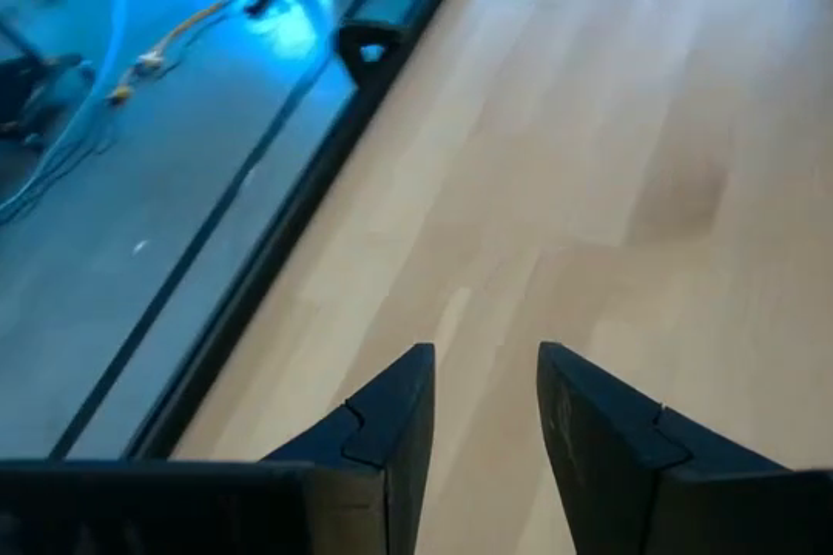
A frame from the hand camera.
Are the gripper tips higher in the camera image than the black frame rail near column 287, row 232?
No.
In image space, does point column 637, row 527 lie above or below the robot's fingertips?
Point column 637, row 527 appears below the robot's fingertips in the picture.
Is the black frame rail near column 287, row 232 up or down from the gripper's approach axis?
Move the gripper down.
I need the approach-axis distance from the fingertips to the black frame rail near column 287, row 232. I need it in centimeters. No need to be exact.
That'd be 29cm.
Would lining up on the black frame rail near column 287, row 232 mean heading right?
no
